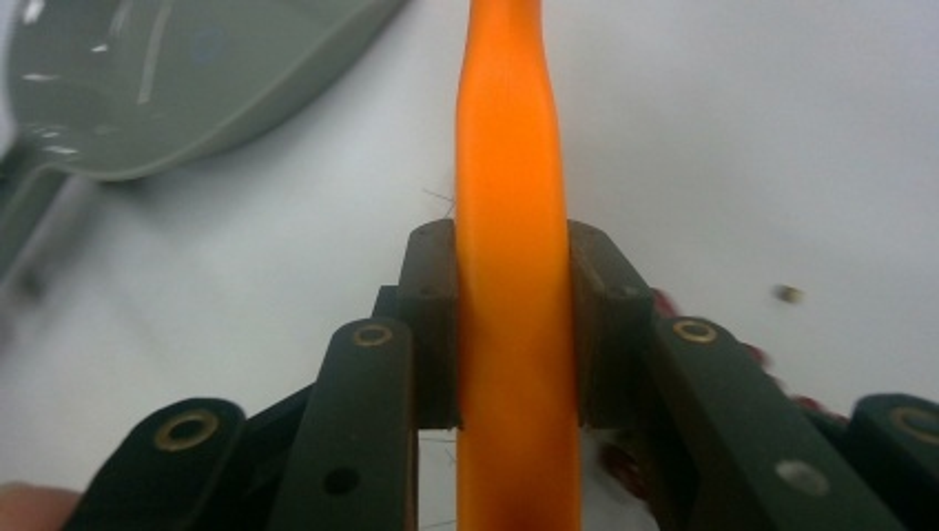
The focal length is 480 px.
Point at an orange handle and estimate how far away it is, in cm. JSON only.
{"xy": [517, 441], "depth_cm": 8.1}
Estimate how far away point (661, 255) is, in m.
0.14
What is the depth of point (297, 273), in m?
0.18
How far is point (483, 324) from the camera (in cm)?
8.4
